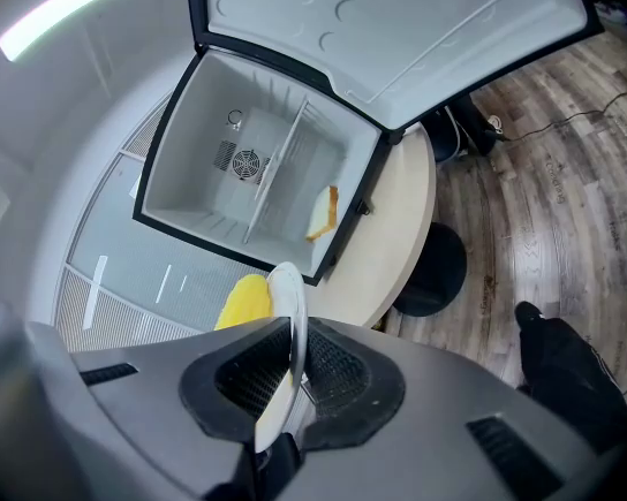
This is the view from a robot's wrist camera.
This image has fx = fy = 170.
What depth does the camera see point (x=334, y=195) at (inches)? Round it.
About 16 inches
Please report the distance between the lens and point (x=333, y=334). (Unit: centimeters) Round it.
About 9 centimeters
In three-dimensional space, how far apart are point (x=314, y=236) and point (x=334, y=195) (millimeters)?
About 115 millimeters
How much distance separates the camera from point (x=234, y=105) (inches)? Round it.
About 15 inches
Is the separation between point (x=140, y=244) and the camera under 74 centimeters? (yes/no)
No
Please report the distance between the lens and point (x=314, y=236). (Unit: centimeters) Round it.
About 44 centimeters
